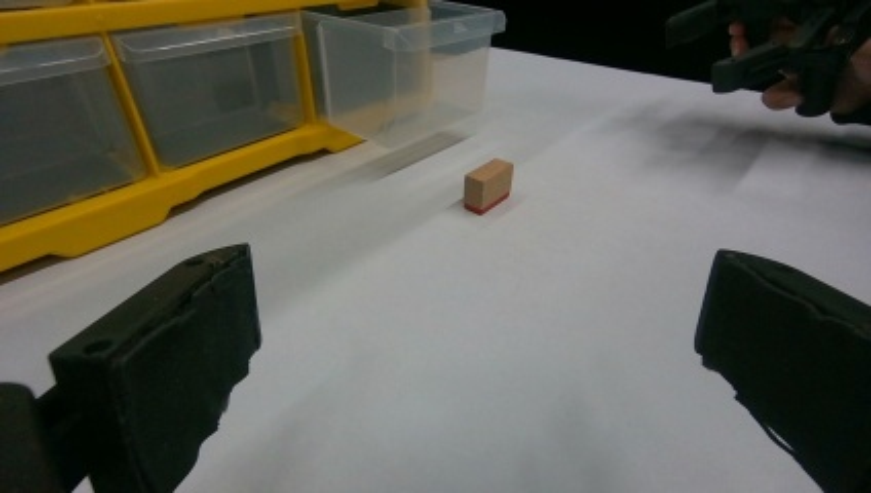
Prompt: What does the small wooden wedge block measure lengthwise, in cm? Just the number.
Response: 4.0

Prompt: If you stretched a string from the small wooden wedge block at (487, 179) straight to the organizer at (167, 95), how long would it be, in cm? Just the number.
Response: 20.1

